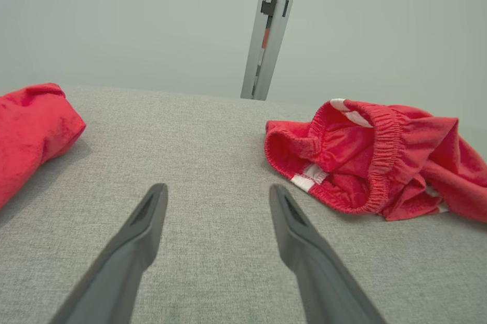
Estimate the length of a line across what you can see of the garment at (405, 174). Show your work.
True size ≈ 9.9 cm
Edge pixels: (399, 220), (415, 108)
Apparent size = √((415 - 399)² + (220 - 108)²) = 113 px
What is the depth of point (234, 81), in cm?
69.8
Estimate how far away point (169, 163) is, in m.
0.25
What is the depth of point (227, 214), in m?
0.21
